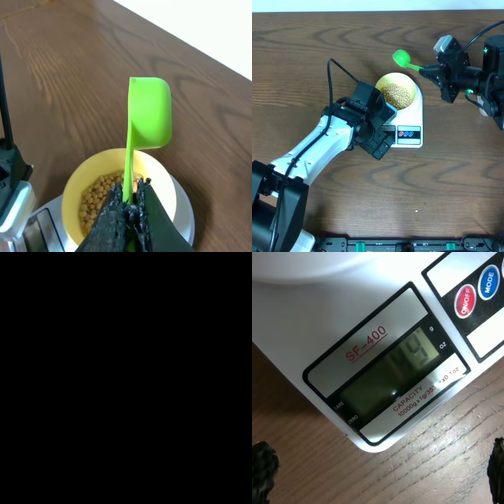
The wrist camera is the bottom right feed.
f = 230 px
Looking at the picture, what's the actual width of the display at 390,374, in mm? about 20 mm
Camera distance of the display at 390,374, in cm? about 11.4 cm
